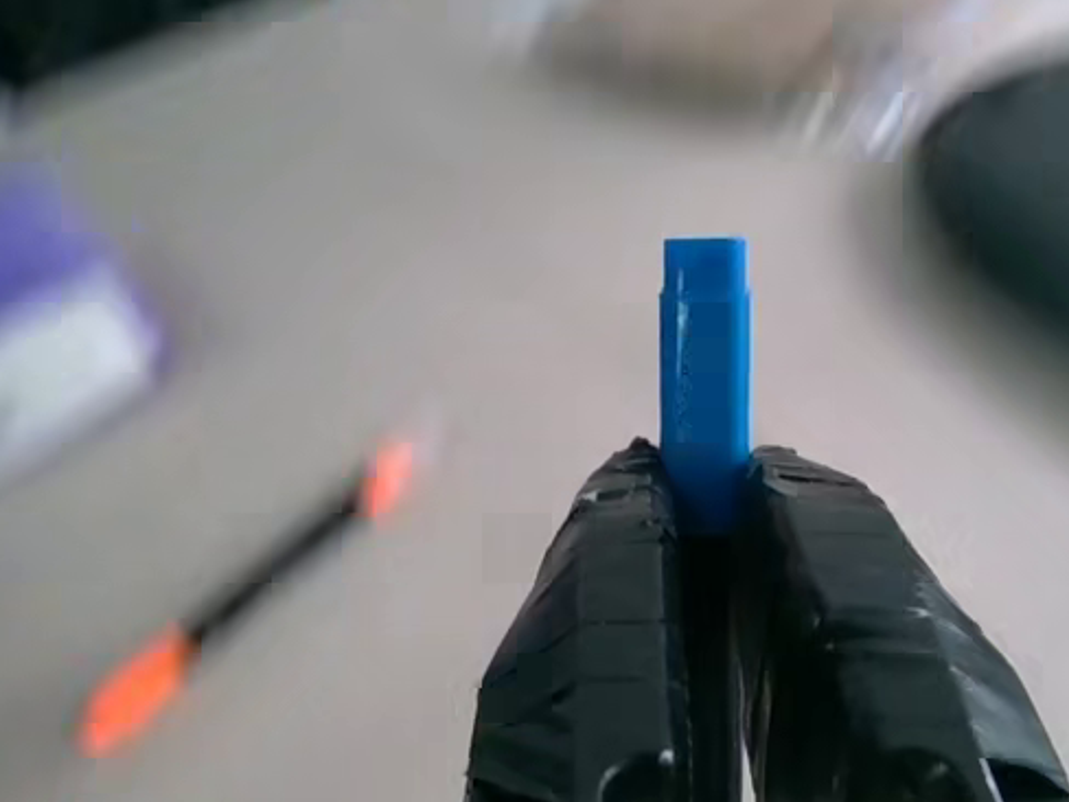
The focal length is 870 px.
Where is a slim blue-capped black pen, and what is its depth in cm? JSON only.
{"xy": [702, 384], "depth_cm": 9.1}
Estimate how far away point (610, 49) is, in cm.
42.5
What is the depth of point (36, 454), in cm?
30.8
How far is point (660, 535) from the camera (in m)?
0.07
